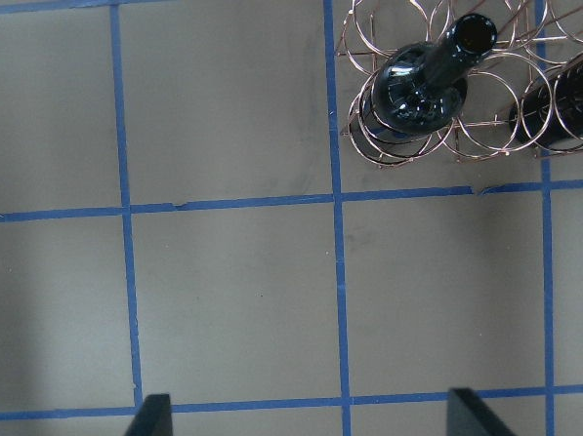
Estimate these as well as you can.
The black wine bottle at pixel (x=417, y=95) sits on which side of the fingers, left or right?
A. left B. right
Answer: B. right
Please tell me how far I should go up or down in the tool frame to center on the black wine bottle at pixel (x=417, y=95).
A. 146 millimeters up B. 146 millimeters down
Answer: A. 146 millimeters up
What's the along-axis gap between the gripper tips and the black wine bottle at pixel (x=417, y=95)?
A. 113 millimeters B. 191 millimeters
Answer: B. 191 millimeters
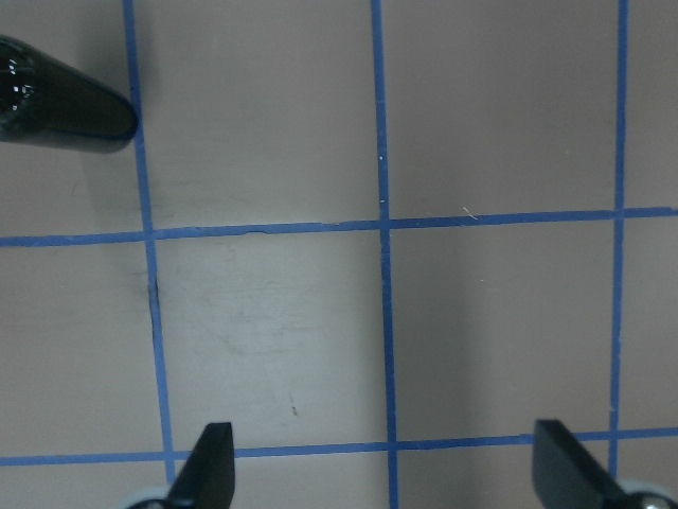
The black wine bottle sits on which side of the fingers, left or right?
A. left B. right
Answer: A. left
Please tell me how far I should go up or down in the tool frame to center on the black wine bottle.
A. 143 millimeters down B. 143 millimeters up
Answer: B. 143 millimeters up
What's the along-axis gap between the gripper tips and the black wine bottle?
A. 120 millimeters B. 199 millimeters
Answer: B. 199 millimeters
